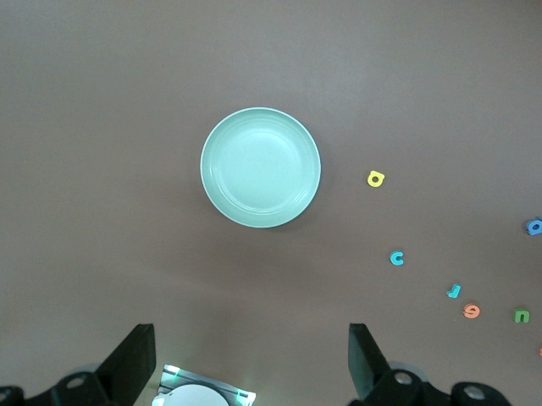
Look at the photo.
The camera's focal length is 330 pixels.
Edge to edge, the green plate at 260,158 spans 0.196 metres.
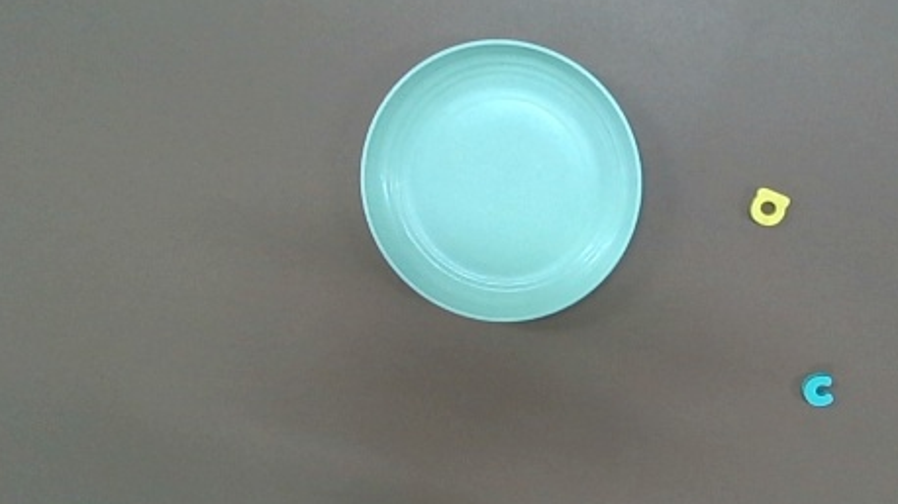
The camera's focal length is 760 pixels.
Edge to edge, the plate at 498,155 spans 0.196 metres.
